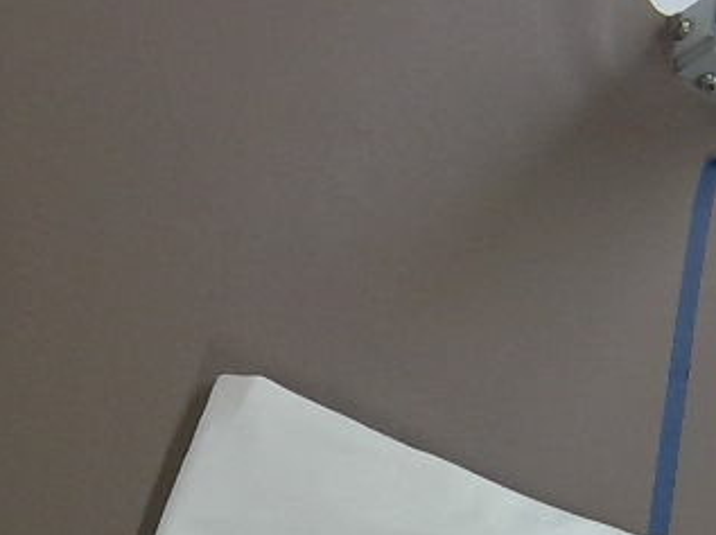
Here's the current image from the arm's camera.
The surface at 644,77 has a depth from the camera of 48cm.
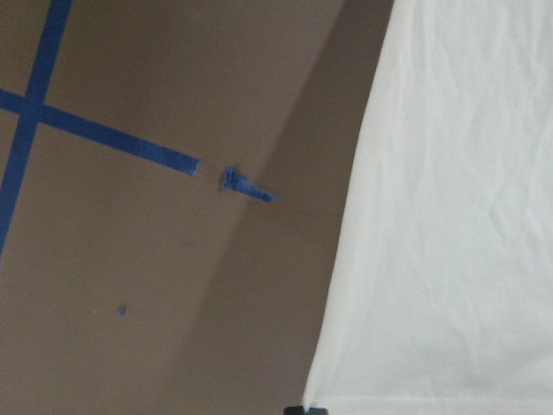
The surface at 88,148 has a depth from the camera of 23cm.
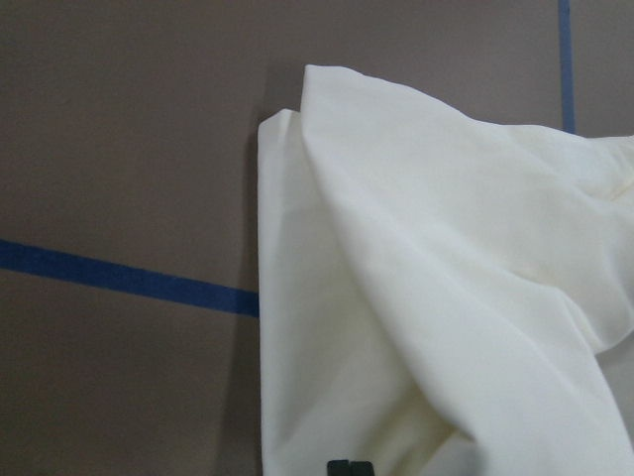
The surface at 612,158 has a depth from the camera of 28cm.
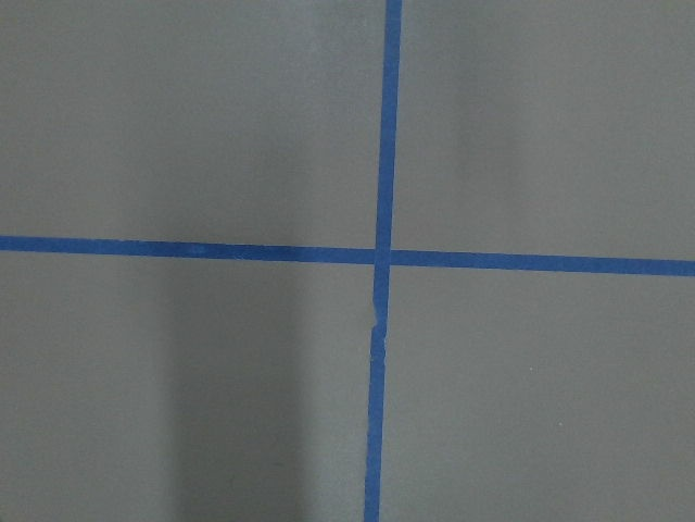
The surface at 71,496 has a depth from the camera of 33cm.
